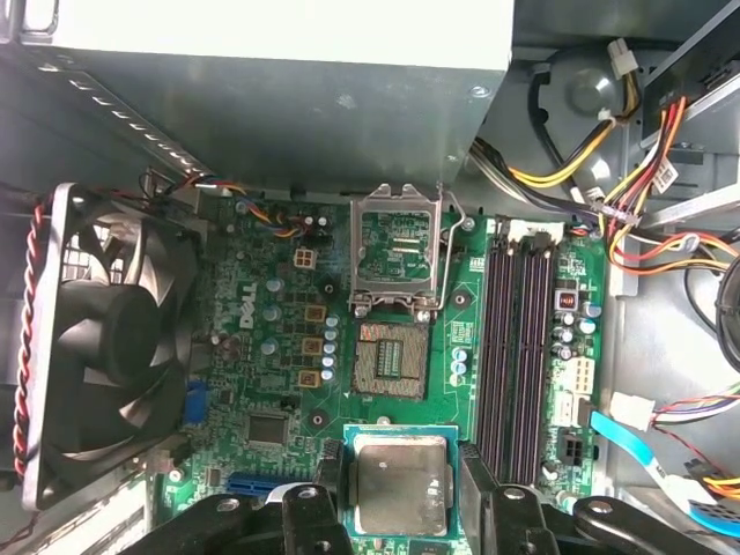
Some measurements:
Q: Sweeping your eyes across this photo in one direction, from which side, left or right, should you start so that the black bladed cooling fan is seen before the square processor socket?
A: Left.
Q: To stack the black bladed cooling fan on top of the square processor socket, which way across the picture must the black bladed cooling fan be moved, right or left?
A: Right.
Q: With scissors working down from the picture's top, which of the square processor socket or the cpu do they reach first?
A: The square processor socket.
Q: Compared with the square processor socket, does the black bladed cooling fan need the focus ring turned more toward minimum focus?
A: Yes.
